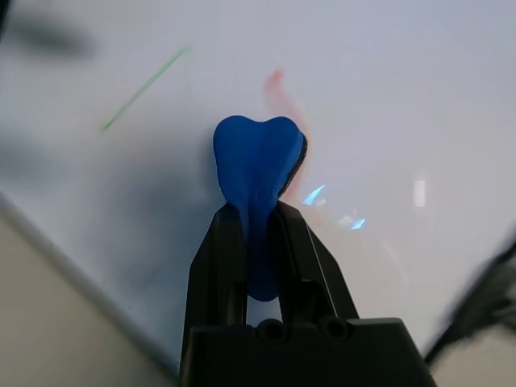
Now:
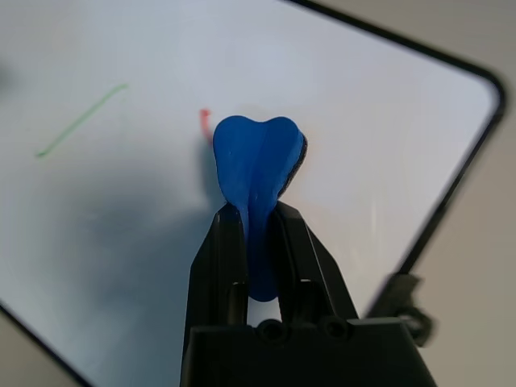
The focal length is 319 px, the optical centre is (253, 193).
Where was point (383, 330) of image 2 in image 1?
on the gripper
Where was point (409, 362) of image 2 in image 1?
on the gripper
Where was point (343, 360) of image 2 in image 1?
on the gripper
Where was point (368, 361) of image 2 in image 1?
on the gripper
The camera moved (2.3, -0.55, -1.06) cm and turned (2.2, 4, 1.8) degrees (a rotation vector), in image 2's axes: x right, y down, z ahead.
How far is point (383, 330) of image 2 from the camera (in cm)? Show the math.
Same point in image 1: it moves with the camera, so can't triangulate
Estimated depth ≈ 6.8 cm
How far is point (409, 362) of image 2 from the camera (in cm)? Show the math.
Same point in image 1: it moves with the camera, so can't triangulate
Estimated depth ≈ 6.3 cm
